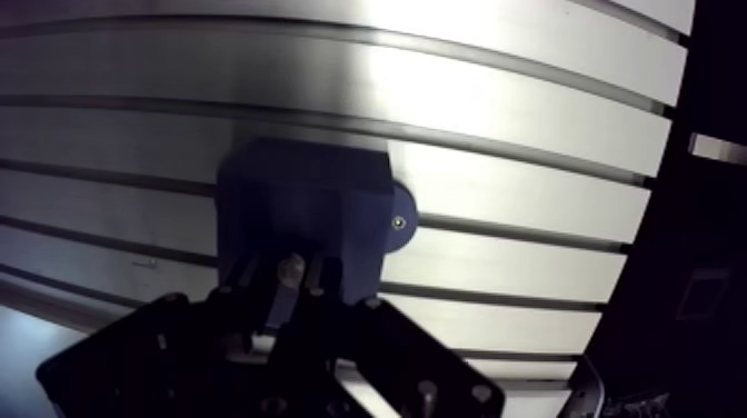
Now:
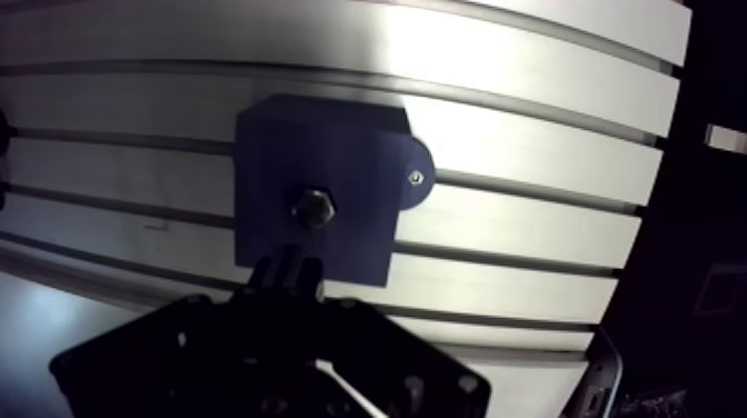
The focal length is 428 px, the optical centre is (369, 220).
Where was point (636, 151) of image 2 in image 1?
[625, 192]
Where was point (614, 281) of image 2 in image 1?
[598, 315]
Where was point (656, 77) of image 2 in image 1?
[647, 118]
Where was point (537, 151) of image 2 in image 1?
[524, 195]
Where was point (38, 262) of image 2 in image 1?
[27, 291]
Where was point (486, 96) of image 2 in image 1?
[474, 139]
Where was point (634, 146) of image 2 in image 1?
[622, 187]
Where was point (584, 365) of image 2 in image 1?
[566, 393]
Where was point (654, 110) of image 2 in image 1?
[644, 151]
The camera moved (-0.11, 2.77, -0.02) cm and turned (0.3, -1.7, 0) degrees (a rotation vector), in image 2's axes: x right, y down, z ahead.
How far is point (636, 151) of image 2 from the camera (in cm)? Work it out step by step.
In image 1: (625, 192)
Lens distortion: too large to triangulate
Depth by eye ≈ 23.6 cm
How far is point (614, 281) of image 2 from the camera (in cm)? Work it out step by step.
In image 1: (598, 315)
Lens distortion: too large to triangulate
Depth by eye ≈ 27.5 cm
